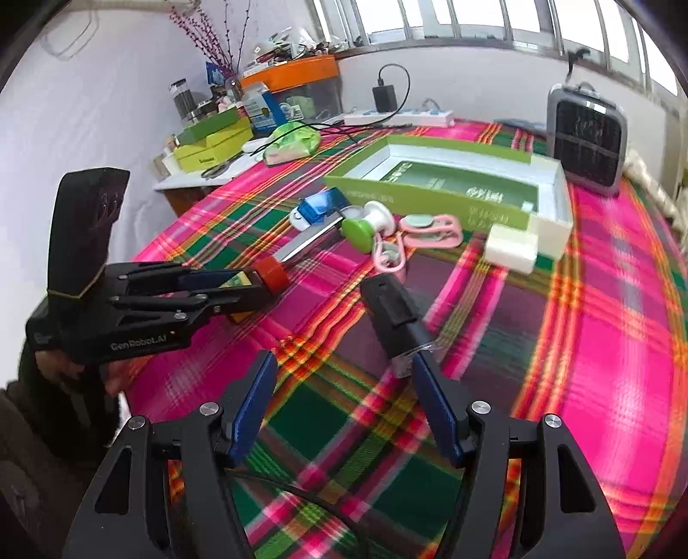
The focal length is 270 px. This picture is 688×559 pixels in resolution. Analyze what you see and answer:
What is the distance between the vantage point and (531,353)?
12.5cm

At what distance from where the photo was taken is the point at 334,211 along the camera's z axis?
0.222 metres

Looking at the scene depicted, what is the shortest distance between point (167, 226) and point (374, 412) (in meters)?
1.214

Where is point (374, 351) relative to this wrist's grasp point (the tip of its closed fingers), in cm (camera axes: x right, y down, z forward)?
(1.8, 0.1, 2.6)

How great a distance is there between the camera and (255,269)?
0.189 m

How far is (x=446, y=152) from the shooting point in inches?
11.55

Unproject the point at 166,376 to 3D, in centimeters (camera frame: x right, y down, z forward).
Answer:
(-14.4, 7.2, 17.4)

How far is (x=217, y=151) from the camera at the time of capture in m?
0.575

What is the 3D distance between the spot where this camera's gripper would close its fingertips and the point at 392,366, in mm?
27

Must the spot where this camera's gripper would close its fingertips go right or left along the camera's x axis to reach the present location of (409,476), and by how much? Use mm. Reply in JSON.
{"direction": "right", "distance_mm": 31}

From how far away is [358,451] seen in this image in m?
0.117

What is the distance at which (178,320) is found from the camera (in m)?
0.118

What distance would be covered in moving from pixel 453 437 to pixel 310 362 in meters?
0.108

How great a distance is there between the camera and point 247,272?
0.618ft

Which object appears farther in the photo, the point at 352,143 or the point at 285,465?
the point at 352,143

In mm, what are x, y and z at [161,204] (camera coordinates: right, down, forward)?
(-792, -368, 922)

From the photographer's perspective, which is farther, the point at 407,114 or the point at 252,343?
the point at 407,114

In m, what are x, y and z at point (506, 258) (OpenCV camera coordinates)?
(0.118, -0.022, 0.163)

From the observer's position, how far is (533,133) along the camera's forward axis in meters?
0.357

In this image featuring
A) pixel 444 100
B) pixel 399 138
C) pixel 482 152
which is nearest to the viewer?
pixel 482 152

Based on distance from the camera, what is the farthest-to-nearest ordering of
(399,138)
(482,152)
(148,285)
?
(399,138) > (482,152) > (148,285)

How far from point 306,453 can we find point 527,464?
4.20 inches

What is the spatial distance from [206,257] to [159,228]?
962 millimetres

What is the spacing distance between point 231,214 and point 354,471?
344mm

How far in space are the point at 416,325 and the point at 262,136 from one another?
0.792 m

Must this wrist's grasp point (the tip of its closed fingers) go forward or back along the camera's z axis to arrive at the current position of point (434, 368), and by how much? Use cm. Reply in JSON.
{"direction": "back", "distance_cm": 3.3}

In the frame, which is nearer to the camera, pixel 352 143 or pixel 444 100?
pixel 352 143
